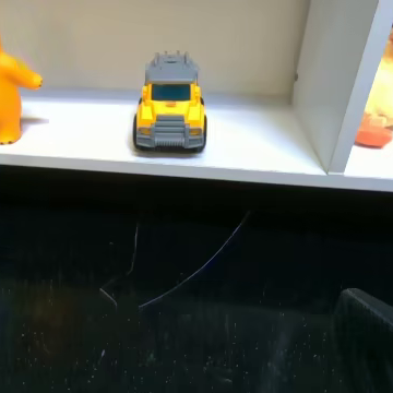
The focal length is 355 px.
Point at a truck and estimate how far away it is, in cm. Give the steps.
Pixel: (170, 104)
Opposite edges: (140, 99), (203, 103)
Span in the image = √((203 - 140)² + (103 - 99)²) = 63 px
Physical span ≈ 5.2 cm
Distance = focal length · physical span / span in the image = 355 · 5.2 / 63 = 29.3 cm
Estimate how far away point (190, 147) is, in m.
0.292
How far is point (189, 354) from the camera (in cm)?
25.0
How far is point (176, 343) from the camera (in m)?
0.257
